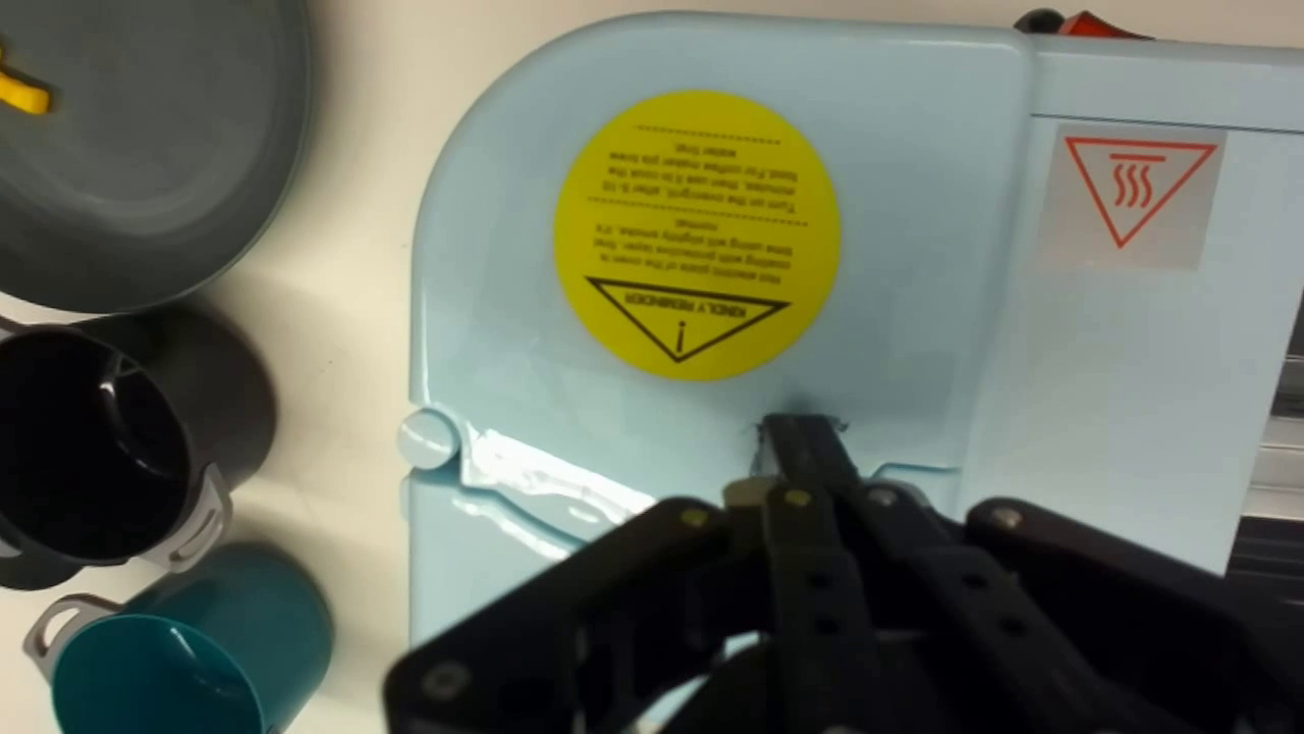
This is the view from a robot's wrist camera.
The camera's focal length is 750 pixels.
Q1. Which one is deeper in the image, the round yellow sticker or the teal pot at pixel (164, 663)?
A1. The teal pot is further.

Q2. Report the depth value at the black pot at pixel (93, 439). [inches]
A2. Maybe 16 in.

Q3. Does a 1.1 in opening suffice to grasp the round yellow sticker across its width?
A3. no

